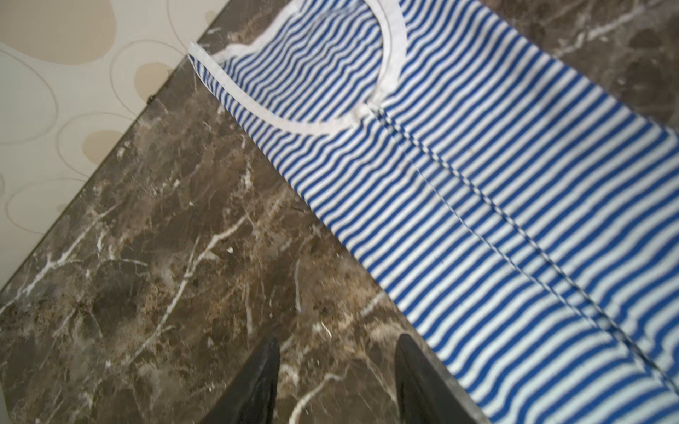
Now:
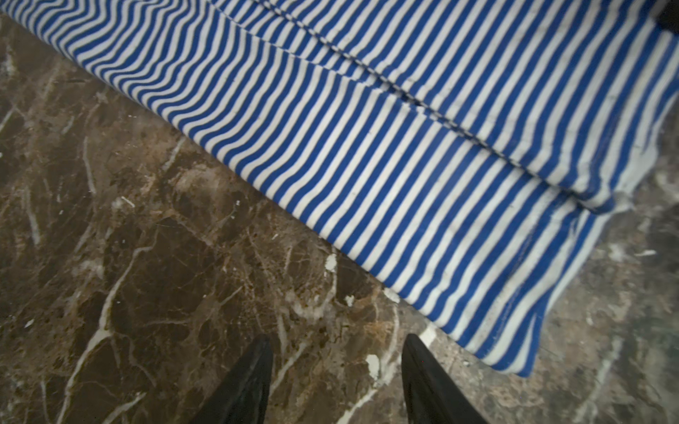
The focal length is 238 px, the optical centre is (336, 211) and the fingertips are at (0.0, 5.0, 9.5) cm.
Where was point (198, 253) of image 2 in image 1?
[382, 402]
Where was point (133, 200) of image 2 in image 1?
[331, 330]
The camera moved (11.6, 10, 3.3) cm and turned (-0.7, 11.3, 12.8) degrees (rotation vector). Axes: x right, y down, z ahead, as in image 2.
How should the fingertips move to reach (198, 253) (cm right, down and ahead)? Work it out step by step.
Match in image 1: (382, 402)
Lens distortion: small
With the camera's turn undone = (382, 402) rotated by (0.7, -11.3, -12.8) degrees = (374, 382)
Parallax in x = 374 - 198 = 176 px
Pixels from centre = 374 - 336 = 38 px
Depth = (focal length * move right - pixels from centre * move ahead) / parallax = (238 * 11.6 - 38 * 3.3) / 176 = (2760.8 - 125.4) / 176 = 2635.4 / 176 = 15.0 cm
Right of the camera = (x - centre x) * depth / focal length = (198 - 336) * 15.0 / 238 = -8.7 cm
Down from the camera = (y - centre y) * depth / focal length = (253 - 211) * 15.0 / 238 = 2.6 cm
Offset = (right, down, depth) - fingertips = (-8.7, 2.6, 15.0) - (0.0, 5.0, 9.5) = (-8.7, -2.4, 5.5) cm
Would the fingertips close on that exact spot? no
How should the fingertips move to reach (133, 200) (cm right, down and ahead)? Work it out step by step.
Match in image 1: (331, 330)
Lens distortion: small
With the camera's turn undone = (331, 330) rotated by (0.7, -11.3, -12.8) degrees = (311, 331)
Parallax in x = 311 - 133 = 178 px
Pixels from centre = 311 - 336 = -25 px
Depth = (focal length * move right - pixels from centre * move ahead) / parallax = (238 * 11.6 - (-25) * 3.3) / 178 = (2760.8 - (-82.5)) / 178 = 2843.3 / 178 = 16.0 cm
Right of the camera = (x - centre x) * depth / focal length = (133 - 336) * 16.0 / 238 = -13.6 cm
Down from the camera = (y - centre y) * depth / focal length = (200 - 211) * 16.0 / 238 = -0.7 cm
Offset = (right, down, depth) - fingertips = (-13.6, -0.7, 16.0) - (0.0, 5.0, 9.5) = (-13.6, -5.7, 6.5) cm
Would the fingertips close on that exact spot? no
